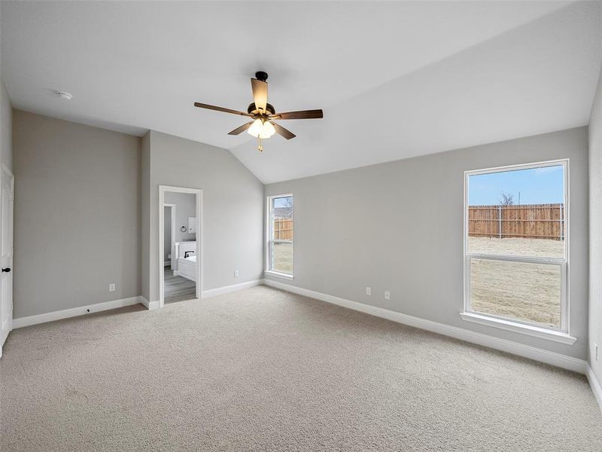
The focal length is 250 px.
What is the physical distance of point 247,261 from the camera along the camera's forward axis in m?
5.47

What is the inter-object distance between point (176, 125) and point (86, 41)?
1.78m

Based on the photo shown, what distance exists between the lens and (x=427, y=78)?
2439mm

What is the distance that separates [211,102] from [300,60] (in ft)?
4.45

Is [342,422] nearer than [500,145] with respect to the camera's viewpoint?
Yes

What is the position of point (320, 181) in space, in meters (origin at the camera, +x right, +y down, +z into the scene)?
(0.38, -0.84, 4.72)

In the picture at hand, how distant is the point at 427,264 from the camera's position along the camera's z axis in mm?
3412

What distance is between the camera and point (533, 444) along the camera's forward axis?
5.34 feet

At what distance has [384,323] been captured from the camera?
360 cm

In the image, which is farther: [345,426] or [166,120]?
[166,120]

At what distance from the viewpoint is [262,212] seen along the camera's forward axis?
5809mm

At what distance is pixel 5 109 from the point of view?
290 cm

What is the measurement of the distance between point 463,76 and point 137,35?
287 cm

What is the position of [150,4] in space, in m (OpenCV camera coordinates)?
(-1.06, -1.55, 1.74)

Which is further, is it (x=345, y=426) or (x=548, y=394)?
(x=548, y=394)

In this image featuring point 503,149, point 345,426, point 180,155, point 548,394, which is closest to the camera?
point 345,426

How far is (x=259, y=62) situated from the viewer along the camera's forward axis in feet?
7.61

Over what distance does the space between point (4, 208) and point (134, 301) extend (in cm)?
217

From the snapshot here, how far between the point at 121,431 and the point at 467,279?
3.69 meters

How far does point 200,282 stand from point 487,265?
4525 mm

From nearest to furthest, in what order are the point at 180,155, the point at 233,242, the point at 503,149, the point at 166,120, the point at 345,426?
the point at 345,426 → the point at 503,149 → the point at 166,120 → the point at 180,155 → the point at 233,242

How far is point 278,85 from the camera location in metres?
2.69

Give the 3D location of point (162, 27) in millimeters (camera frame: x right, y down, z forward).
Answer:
(-1088, -1554, 1934)
